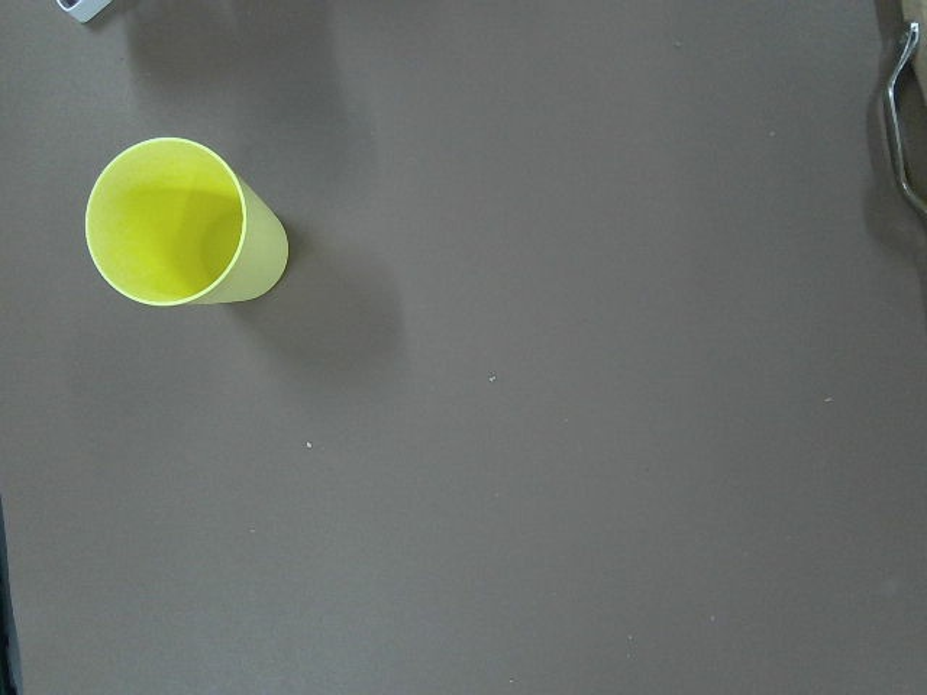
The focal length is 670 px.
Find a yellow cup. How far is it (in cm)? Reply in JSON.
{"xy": [181, 220], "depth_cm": 35.4}
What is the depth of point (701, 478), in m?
0.348
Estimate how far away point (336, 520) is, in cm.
36.5
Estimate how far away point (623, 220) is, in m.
0.355
